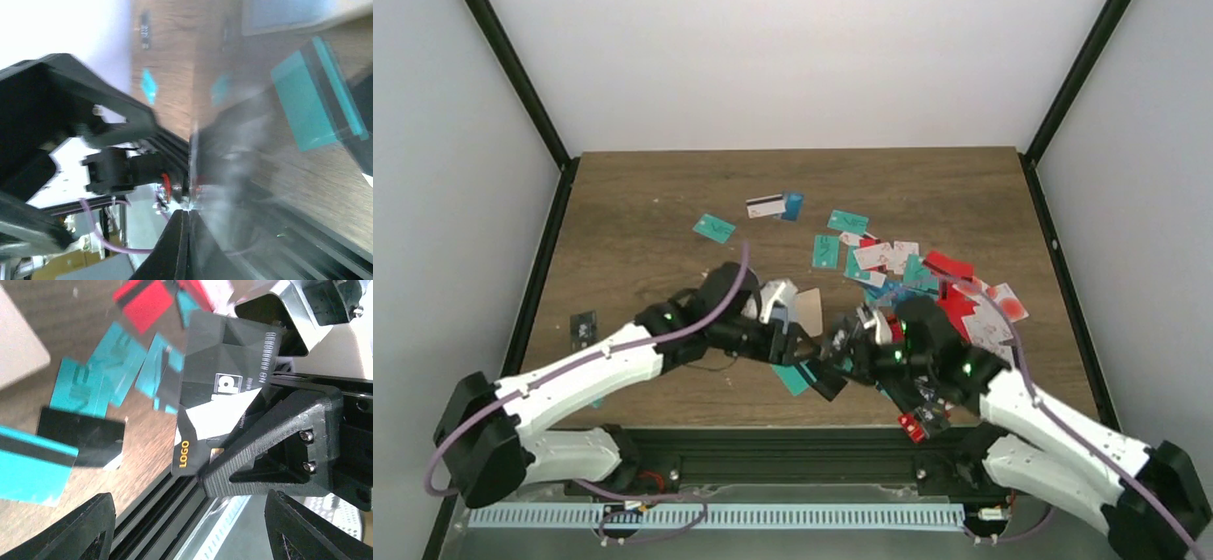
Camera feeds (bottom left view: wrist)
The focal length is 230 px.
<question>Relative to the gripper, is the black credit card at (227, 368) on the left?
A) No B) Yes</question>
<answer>A)</answer>
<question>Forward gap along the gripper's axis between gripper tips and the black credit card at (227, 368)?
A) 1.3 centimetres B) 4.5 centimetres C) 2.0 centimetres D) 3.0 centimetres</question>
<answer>B)</answer>
